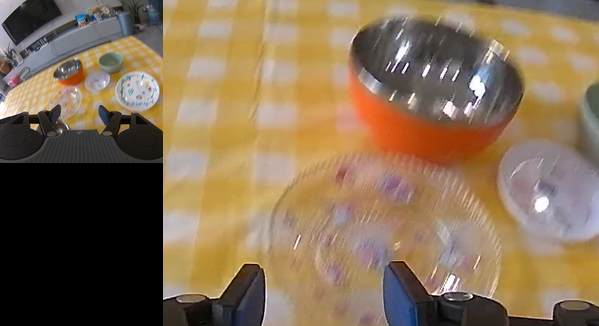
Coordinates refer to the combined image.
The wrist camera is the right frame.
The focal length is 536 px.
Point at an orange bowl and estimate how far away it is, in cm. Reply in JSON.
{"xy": [434, 90], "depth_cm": 38.2}
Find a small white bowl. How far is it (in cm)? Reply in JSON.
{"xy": [555, 191], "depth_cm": 37.1}
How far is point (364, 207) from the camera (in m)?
0.342
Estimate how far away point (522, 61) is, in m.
0.487
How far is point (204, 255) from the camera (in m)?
0.309
